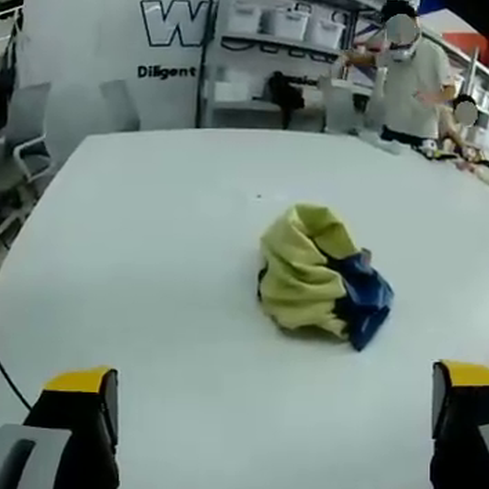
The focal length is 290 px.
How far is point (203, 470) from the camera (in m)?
0.18
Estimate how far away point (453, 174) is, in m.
1.10
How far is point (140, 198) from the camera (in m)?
0.54
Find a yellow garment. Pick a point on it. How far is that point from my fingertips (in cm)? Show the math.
Where the fingertips would meet: at (265, 349), depth ≈ 12.4 cm
Yellow garment: at (300, 289), depth ≈ 31.6 cm
Forward = object depth - fingertip depth = 31.6 - 12.4 = 19.2 cm
Right of the fingertips ≈ 3.4 cm
Down from the fingertips ≈ 0.7 cm
Straight-line distance = √(forward² + right² + down²) = √(19.2² + 3.4² + 0.7²) = 19.5 cm
